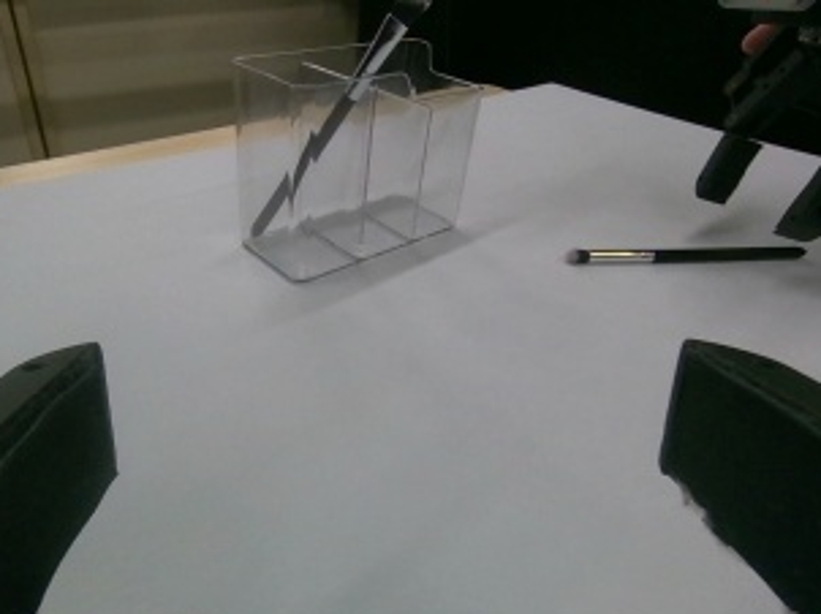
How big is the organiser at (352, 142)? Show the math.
Actual size ≈ 12.9 cm
Edges: (241, 171), (468, 148)
Apparent size = √((468 − 241)² + (171 − 148)²) = 228 px
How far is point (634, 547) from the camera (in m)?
0.191
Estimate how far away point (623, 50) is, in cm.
113.1
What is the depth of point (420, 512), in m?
0.199
